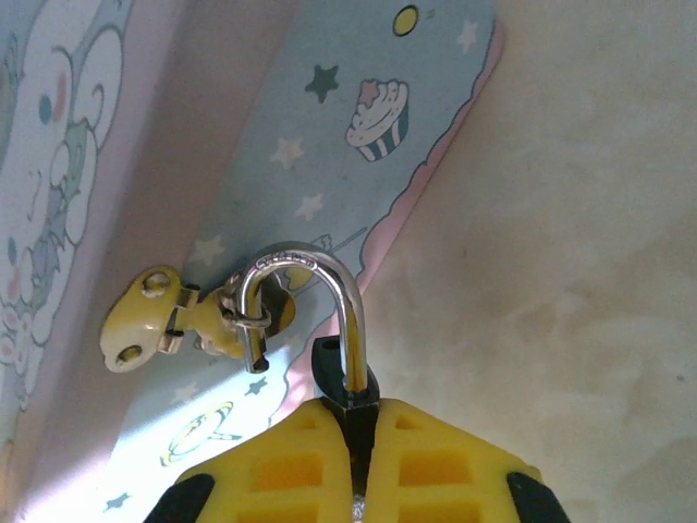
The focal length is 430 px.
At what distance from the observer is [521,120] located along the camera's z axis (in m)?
0.10

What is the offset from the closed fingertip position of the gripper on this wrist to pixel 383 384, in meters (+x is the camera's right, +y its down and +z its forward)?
(0.009, -0.002, 0.028)

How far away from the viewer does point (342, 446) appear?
72 millimetres

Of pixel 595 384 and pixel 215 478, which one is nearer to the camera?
pixel 215 478

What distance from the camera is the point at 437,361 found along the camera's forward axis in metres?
0.11

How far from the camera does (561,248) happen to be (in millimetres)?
94

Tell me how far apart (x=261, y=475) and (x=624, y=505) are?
7.1cm

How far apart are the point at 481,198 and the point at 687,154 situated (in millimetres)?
41

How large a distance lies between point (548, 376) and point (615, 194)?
41mm

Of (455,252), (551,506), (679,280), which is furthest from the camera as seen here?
(455,252)

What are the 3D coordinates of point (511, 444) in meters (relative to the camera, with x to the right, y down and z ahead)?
(0.037, 0.041, 0.098)

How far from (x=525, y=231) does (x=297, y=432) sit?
66 mm

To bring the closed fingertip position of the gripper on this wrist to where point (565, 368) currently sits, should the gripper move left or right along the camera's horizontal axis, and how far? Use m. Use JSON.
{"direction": "right", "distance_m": 0.046}

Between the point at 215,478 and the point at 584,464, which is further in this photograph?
the point at 584,464

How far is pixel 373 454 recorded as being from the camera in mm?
70

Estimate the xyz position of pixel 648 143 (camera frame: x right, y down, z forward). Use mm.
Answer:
(60, -24, 84)

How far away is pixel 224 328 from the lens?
93 mm

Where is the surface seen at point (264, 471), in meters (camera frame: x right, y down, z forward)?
(-0.014, 0.034, 0.070)

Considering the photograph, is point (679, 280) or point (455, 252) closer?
point (679, 280)

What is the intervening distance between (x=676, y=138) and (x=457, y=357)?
0.07 m

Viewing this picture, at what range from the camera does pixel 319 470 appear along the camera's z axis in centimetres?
7.0

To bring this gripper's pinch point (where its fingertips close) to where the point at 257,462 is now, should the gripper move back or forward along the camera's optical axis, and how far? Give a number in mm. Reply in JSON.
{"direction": "back", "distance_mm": 24}

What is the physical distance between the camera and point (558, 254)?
0.09 m

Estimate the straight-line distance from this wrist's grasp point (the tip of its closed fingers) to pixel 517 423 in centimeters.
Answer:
3.8

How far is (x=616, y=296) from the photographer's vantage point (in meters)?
0.09

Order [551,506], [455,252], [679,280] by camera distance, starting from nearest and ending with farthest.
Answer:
[551,506]
[679,280]
[455,252]
